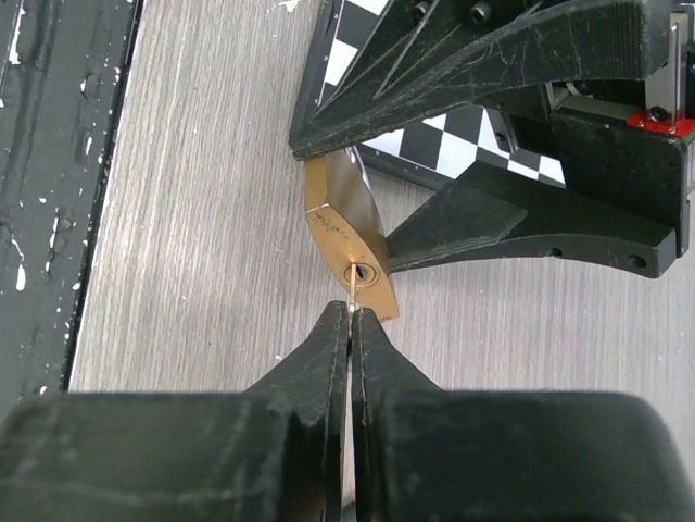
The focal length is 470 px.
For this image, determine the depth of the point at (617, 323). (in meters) about 0.481m
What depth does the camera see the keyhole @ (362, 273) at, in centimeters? about 18.3cm
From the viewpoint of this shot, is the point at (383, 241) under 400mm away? yes
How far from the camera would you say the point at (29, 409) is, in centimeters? about 3.5cm
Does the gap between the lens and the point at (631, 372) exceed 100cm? no
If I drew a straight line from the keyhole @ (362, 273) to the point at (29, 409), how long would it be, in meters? about 0.152m
